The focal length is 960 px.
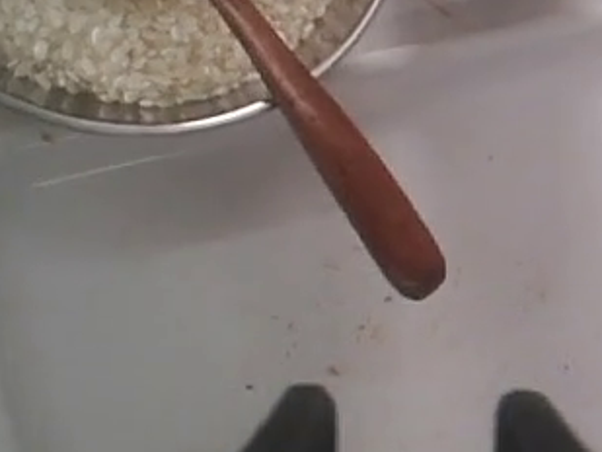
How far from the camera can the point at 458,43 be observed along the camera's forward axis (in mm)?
336

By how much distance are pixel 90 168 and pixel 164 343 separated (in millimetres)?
58

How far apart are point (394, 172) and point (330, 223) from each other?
29 mm

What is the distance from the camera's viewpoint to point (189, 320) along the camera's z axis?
309mm

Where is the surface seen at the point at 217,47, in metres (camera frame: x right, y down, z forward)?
(-0.022, -0.048, 0.264)

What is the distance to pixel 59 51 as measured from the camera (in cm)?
25.1

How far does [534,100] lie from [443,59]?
0.040 meters

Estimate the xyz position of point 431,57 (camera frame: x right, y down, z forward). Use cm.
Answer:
(4.5, -5.9, 33.3)

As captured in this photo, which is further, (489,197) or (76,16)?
(489,197)

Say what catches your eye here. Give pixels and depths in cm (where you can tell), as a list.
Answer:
- white plastic tray (601,306): 35.7 cm
- wooden spoon (260,39)

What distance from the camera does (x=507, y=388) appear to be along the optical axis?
0.345m

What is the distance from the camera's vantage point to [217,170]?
1.020 feet

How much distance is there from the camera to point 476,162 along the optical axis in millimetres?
339

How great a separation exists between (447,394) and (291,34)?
14.4 cm

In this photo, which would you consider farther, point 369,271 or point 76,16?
point 369,271

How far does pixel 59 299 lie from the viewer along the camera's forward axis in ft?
0.975

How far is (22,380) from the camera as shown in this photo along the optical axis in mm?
294
